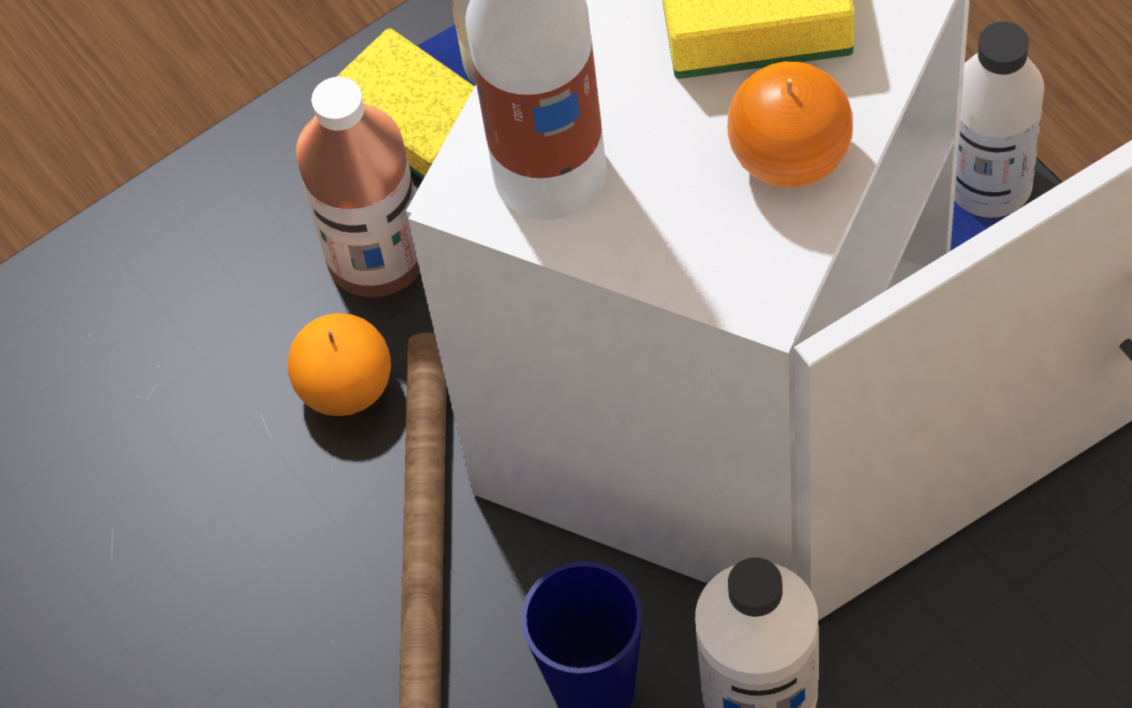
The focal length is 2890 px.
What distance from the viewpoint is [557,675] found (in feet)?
5.350

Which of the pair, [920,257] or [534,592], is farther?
[920,257]

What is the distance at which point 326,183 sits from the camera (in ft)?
5.782

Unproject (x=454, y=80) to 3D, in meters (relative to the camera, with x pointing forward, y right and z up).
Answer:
(1.907, -0.074, 0.180)

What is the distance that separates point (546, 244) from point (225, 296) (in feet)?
1.434

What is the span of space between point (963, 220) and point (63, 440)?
1.950 ft

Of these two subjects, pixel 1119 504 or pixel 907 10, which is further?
pixel 1119 504

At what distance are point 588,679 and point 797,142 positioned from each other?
0.351 meters

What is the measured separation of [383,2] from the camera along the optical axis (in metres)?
2.775

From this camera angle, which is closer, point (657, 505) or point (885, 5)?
point (885, 5)

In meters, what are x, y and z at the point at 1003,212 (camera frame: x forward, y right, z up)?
(1.859, 0.282, 0.091)

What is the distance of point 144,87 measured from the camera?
9.014 ft

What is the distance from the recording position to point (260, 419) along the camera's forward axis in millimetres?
1834

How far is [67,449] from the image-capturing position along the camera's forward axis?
6.017 feet

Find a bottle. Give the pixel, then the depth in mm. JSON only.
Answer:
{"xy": [998, 124], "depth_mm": 1769}

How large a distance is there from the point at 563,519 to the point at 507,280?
27.9 cm

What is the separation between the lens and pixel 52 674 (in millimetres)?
1758

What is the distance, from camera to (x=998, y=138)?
5.848ft
